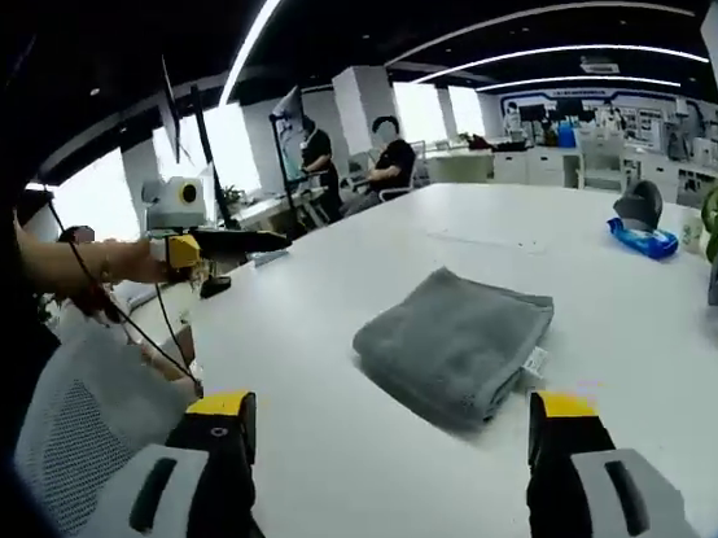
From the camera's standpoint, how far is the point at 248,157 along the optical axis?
4300 mm

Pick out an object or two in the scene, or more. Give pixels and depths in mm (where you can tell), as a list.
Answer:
- small white label (534, 361): 215 mm
- white table (382, 490): 165 mm
- grey towel (458, 341): 264 mm
- blue packet (644, 239)

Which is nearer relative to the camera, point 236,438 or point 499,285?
point 236,438

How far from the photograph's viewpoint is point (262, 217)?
227.5 centimetres

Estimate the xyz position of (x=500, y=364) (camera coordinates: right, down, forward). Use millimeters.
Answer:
(131, 90, 220)

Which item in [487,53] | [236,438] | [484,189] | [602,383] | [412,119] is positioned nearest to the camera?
[236,438]

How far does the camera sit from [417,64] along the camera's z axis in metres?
4.143

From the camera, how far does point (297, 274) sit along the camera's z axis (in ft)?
2.086

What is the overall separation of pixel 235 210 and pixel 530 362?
3.319 metres

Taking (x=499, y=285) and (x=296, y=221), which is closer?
(x=499, y=285)

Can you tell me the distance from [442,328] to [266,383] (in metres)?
0.231

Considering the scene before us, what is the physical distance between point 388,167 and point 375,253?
1886 millimetres

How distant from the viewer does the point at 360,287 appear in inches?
19.48

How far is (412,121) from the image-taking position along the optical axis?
5002mm

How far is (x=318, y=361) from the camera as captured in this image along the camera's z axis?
336 mm

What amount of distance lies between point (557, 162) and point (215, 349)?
2.787 m

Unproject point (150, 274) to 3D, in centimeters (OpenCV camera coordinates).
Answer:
(-26.0, 0.5, 26.9)

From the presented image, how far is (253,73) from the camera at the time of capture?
3.261 meters
